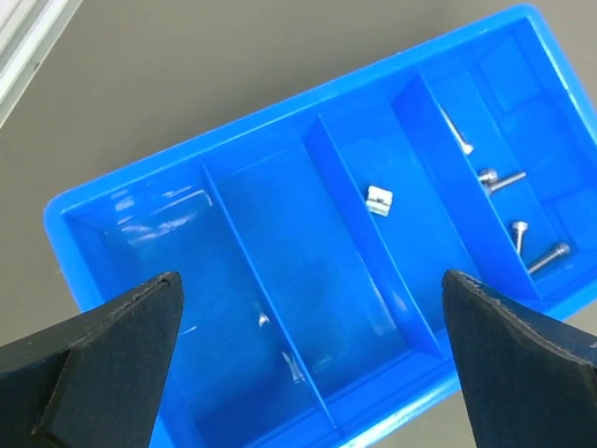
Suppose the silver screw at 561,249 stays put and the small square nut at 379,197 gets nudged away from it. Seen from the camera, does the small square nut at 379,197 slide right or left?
left
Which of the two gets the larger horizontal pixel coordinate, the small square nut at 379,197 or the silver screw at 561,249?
the silver screw
